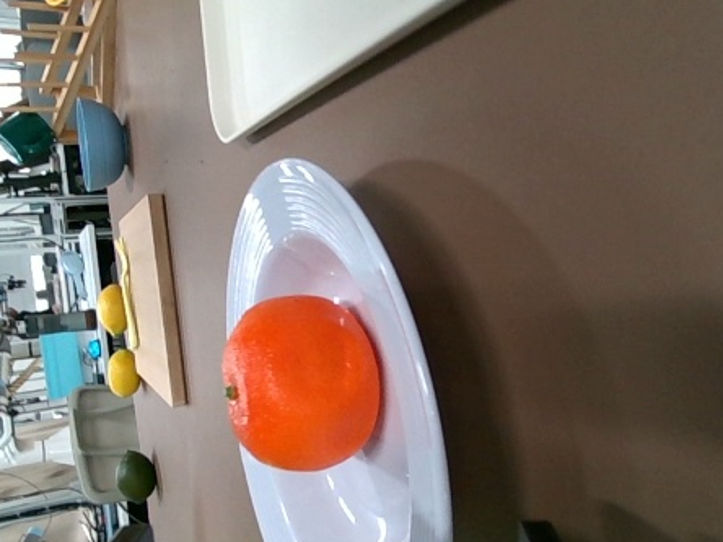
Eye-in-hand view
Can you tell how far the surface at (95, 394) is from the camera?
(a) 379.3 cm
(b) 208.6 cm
b
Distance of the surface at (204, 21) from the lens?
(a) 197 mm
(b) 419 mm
b
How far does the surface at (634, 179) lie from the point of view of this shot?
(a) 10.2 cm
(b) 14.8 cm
b
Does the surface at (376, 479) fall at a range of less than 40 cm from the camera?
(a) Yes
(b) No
a
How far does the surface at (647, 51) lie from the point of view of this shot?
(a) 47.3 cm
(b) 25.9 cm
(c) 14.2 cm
c
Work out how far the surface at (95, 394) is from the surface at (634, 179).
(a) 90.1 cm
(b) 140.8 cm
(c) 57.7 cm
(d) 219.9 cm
d
